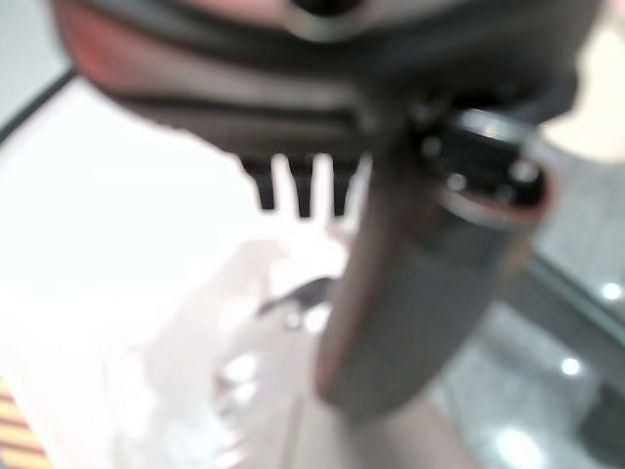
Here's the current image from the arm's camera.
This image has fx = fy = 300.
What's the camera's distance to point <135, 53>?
That's 43 millimeters.
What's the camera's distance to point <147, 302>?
That's 473 millimeters.
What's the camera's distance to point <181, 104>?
That's 49 millimeters.
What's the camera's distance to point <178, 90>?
That's 47 millimeters.
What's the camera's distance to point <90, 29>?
That's 41 millimeters.
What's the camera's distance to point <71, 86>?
That's 525 millimeters.
